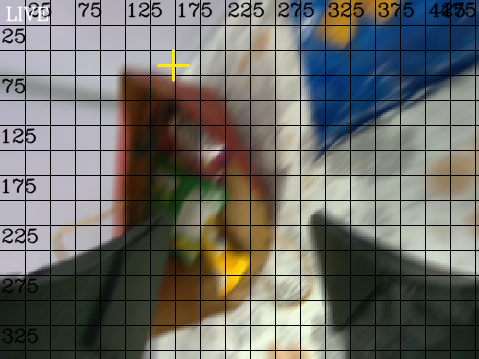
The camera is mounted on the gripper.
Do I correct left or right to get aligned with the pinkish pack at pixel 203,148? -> Left
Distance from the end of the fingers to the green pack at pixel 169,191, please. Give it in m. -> 0.356 metres
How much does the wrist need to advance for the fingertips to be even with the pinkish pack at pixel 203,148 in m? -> 0.254 metres
